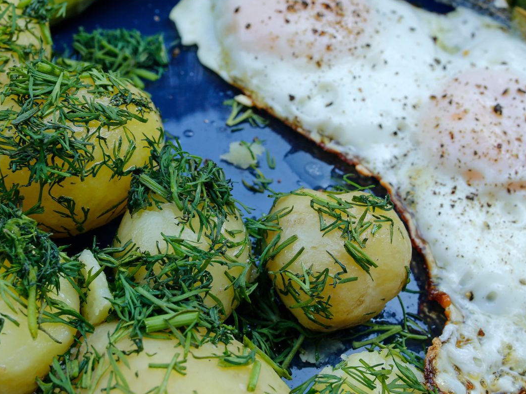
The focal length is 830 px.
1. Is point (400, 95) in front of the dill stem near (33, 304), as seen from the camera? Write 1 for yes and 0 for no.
0
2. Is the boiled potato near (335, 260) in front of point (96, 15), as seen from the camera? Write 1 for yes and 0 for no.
1
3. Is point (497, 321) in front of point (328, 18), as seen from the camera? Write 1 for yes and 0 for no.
1
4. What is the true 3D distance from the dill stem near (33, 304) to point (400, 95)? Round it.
Around 17 centimeters
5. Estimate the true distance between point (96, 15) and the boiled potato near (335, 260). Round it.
Around 16 centimeters
